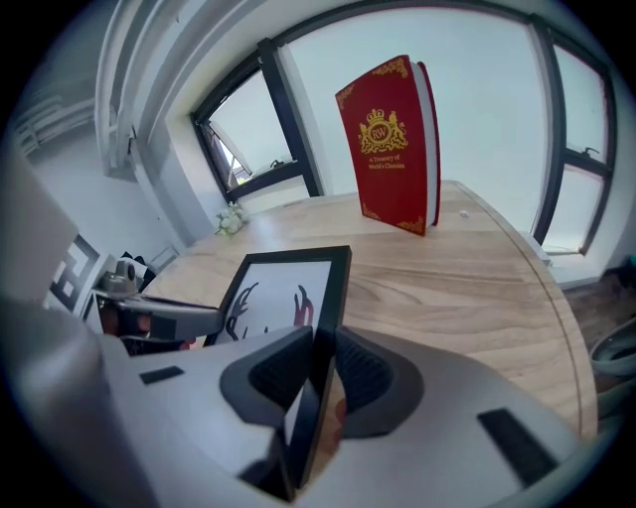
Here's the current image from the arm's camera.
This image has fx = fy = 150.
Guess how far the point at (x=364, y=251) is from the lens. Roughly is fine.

24 cm

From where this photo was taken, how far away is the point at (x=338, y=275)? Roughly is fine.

13 cm

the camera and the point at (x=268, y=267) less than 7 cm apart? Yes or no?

No

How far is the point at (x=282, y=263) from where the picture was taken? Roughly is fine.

15 cm

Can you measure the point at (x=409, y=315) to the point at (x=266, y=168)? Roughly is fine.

153 cm

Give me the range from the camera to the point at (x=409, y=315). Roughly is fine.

13 cm

